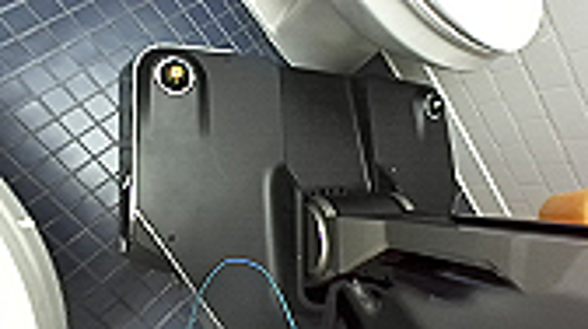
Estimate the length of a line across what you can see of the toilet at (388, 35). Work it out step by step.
True size ≈ 54.7 cm
Edges: (271, 35), (530, 35)
Size in the image = 530 − 271 = 259 px
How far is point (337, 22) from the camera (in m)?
0.667
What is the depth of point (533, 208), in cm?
99.8
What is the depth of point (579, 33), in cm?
64.2
